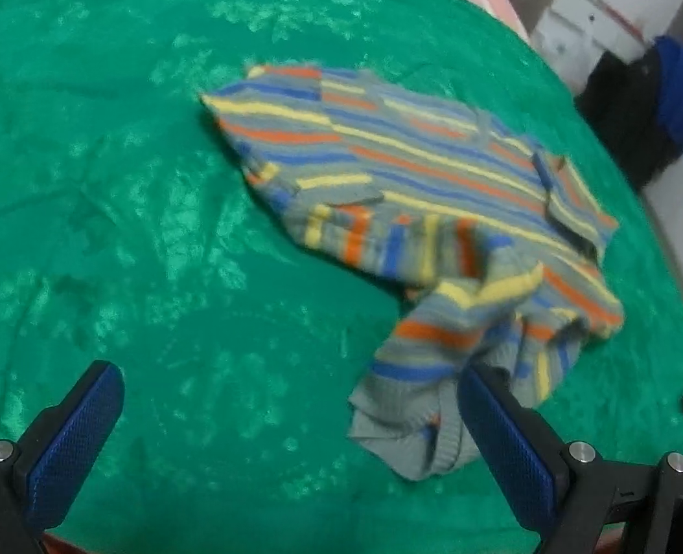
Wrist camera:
| depth at the surface at (50, 68) | 11.2 in |
| distant one of the surface at (285, 94), the surface at (435, 427) | the surface at (285, 94) |
| the surface at (16, 393) vs the surface at (448, 175) farther | the surface at (448, 175) |
| d(the surface at (50, 68), the surface at (448, 175)) | 16.5 in |
| the surface at (34, 0) distance from viewpoint | 13.6 in |
